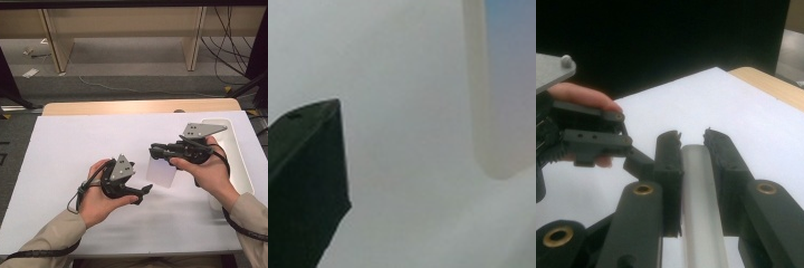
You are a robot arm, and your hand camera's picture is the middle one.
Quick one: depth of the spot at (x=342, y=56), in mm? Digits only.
276

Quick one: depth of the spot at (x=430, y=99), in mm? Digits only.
243

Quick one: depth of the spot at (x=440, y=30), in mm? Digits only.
273

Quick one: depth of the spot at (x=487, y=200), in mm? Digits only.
202

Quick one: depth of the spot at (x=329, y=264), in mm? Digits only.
201

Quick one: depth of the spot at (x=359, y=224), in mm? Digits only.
210

